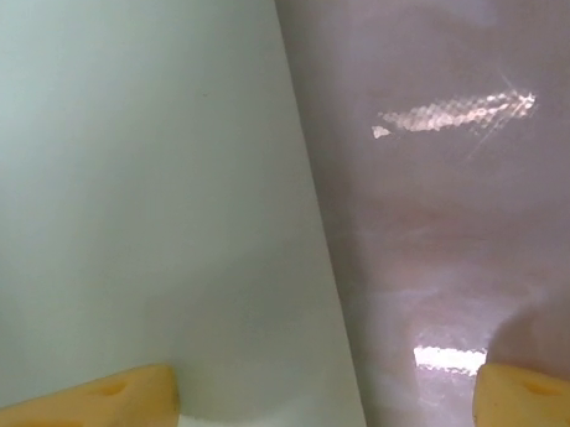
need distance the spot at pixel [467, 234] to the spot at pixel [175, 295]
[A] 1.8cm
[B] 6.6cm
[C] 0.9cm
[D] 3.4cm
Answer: [B] 6.6cm
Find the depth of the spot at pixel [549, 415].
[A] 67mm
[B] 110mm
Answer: [A] 67mm
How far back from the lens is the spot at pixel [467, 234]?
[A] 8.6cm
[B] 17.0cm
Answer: [A] 8.6cm
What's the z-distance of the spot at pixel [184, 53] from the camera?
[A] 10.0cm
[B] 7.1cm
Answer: [A] 10.0cm
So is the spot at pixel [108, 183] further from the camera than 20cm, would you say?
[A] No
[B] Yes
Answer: [A] No
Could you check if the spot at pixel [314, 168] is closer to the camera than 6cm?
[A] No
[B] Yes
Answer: [A] No
